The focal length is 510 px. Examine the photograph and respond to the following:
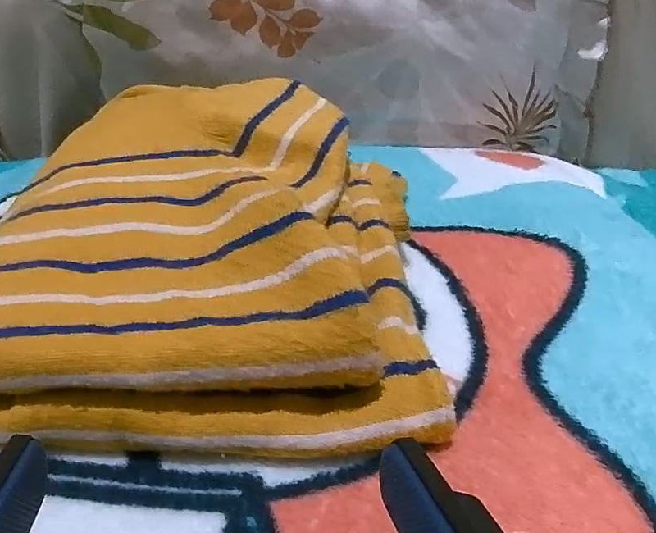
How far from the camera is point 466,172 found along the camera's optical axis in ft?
1.242

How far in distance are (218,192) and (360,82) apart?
0.694 ft

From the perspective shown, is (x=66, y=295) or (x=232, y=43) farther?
(x=232, y=43)

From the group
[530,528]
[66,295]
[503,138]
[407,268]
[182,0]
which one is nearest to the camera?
[530,528]

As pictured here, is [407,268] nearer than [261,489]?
No

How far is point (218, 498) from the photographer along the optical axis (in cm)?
15.7

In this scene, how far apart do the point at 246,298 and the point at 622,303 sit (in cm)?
21.0

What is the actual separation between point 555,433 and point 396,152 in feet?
0.913

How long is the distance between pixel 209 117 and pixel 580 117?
13.85 inches

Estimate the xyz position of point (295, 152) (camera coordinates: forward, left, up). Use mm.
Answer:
(259, 16, 60)

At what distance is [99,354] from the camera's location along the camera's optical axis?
154 mm

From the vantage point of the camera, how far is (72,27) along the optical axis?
15.30 inches

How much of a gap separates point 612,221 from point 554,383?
171 millimetres

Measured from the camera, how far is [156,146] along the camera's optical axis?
0.848ft

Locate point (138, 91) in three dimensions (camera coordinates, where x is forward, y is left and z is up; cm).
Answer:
(33.0, 13.1, 12.9)

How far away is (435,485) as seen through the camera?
97 mm

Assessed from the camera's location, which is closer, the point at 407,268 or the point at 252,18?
the point at 407,268

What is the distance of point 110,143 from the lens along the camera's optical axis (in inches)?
10.31

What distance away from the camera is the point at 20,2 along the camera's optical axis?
36.8 cm

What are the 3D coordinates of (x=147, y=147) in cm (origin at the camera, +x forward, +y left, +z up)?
(25.7, 9.6, 6.7)

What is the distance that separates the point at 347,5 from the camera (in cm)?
34.7

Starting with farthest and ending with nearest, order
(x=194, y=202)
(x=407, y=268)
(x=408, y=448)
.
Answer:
(x=407, y=268)
(x=194, y=202)
(x=408, y=448)

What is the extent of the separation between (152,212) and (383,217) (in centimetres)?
11.4
